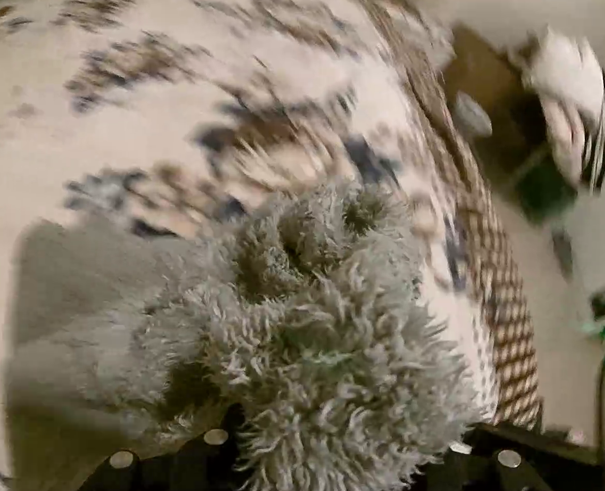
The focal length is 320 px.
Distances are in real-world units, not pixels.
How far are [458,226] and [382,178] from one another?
0.435 ft

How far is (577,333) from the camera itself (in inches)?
58.81

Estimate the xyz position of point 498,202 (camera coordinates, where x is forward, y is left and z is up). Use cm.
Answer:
(157.2, -112.0, 28.8)

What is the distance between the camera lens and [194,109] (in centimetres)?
35.3

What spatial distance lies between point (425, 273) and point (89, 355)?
13.49 inches

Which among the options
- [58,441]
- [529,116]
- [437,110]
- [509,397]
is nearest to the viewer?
[58,441]

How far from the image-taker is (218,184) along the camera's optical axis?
31.1 cm

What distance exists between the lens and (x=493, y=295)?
1.271 ft

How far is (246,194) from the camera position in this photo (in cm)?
31.8

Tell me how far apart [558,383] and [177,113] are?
198.3 centimetres

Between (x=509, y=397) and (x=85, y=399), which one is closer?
(x=85, y=399)

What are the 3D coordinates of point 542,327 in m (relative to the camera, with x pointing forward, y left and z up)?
(1.293, -1.288, -0.384)

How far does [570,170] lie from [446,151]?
1.263 metres

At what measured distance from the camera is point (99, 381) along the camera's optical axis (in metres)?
0.133

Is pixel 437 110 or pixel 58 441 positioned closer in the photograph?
pixel 58 441

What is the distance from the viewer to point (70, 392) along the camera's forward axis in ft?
0.423

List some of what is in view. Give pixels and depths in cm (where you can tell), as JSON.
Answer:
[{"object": "floral blanket", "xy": [130, 99], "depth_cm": 32.8}, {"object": "grey fluffy pants", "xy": [311, 357]}]

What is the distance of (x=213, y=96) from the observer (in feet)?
1.234
